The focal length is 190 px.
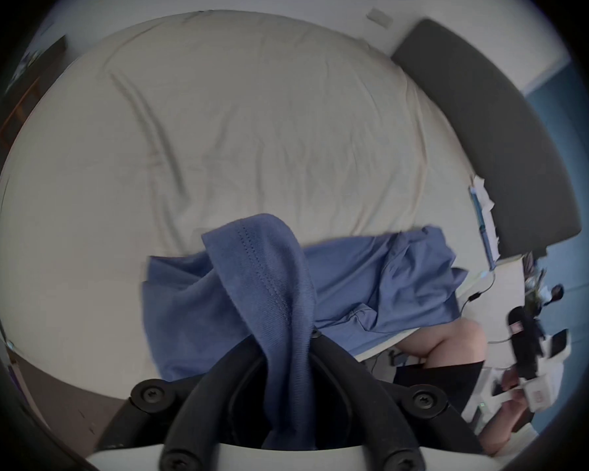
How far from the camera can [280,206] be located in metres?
0.233

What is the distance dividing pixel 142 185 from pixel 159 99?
0.641 feet

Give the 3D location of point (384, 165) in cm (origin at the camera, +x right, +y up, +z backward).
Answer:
(17.6, 13.7, -32.2)

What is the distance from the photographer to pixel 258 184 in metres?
0.233

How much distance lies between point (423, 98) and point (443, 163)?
0.532m

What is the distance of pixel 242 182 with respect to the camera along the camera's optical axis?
0.227 metres

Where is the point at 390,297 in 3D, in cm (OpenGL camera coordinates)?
(13.4, -8.6, -23.1)

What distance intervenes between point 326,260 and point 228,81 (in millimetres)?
383

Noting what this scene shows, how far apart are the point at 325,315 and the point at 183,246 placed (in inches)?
7.24

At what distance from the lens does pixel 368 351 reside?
221mm

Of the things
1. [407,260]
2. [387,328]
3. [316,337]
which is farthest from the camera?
[407,260]

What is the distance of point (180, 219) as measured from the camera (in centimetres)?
19.2

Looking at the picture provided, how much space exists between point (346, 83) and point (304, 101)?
210 millimetres

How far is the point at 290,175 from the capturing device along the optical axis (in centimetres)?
25.1

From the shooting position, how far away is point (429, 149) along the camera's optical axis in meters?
0.424

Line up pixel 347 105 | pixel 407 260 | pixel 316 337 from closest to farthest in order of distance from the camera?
1. pixel 316 337
2. pixel 407 260
3. pixel 347 105

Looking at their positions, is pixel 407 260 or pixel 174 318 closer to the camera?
pixel 174 318

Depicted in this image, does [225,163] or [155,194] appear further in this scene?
[225,163]

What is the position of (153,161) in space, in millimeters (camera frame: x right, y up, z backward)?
(-194, 104, -198)

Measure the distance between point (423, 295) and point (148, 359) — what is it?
389mm

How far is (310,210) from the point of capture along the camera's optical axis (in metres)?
0.244

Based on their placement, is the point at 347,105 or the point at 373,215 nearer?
the point at 373,215

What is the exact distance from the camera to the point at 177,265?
0.176 m
